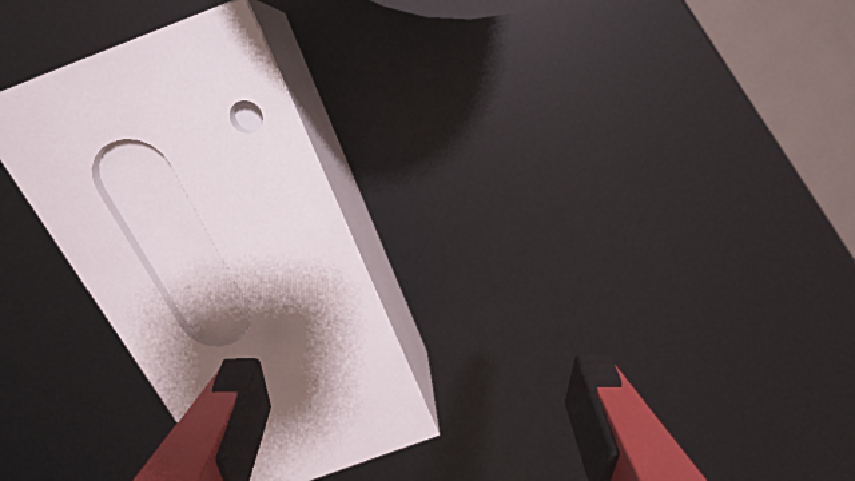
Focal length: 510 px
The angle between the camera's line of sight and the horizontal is 70°.
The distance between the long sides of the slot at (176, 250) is 0.7 inches.
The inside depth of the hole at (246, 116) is 0.2 inches.
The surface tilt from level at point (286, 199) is 0°.
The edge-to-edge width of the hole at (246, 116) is 0.3 inches.
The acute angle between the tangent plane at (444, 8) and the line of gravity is 90°.
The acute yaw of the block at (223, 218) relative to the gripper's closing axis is 70°.
